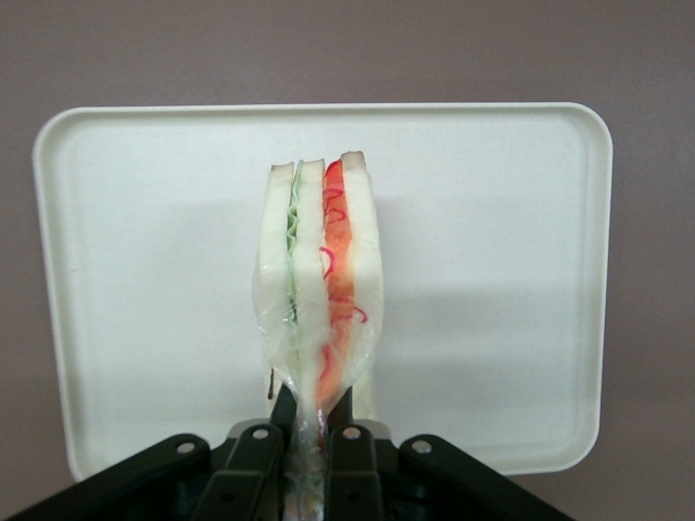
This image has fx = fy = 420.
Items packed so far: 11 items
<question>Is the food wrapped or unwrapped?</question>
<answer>Wrapped</answer>
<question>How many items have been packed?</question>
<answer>11 items</answer>
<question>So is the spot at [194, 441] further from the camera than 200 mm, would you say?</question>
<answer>No</answer>
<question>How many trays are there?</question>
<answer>There is one tray.</answer>
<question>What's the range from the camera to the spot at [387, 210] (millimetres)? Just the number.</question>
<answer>291</answer>
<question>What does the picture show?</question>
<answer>A black gripper is at a plastic-wrapped sandwich with green and orange-red fillings, above a white tray on a brownish-grey surface.</answer>
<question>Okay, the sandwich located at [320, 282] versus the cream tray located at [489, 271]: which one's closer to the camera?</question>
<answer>sandwich</answer>
